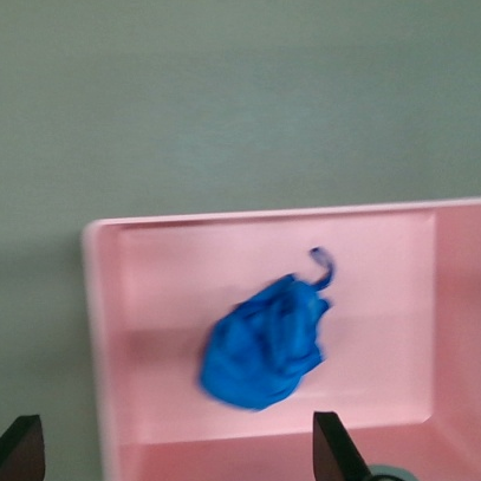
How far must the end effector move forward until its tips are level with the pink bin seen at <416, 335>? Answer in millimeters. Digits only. 279
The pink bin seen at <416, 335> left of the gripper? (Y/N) N
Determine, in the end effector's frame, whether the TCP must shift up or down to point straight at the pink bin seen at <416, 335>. down
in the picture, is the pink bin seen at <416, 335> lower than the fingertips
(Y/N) N
